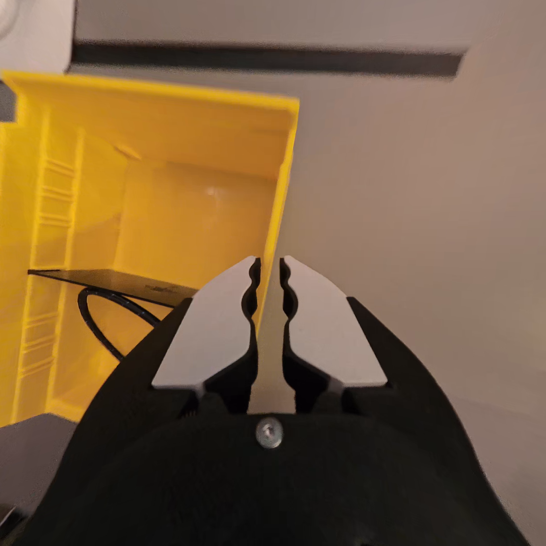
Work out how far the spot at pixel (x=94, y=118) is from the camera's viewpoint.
Depth: 189mm.
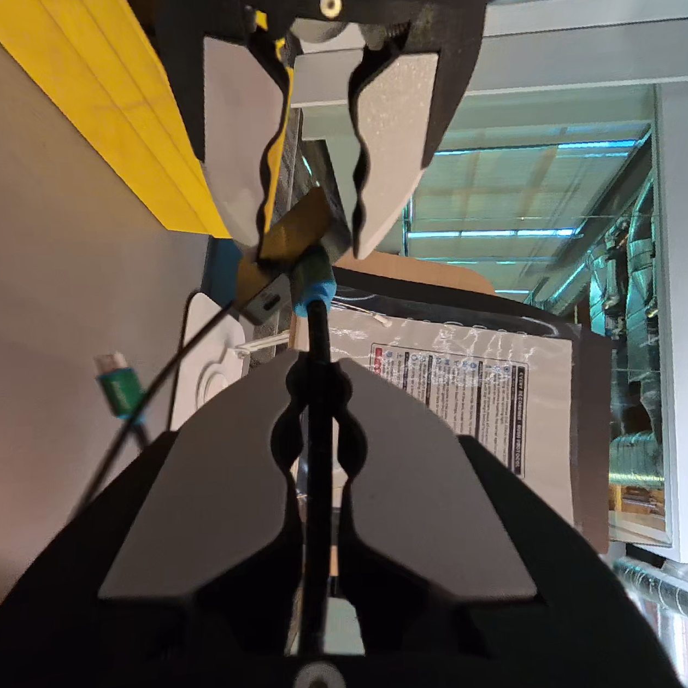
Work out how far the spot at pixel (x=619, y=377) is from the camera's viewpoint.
Depth: 4156mm.
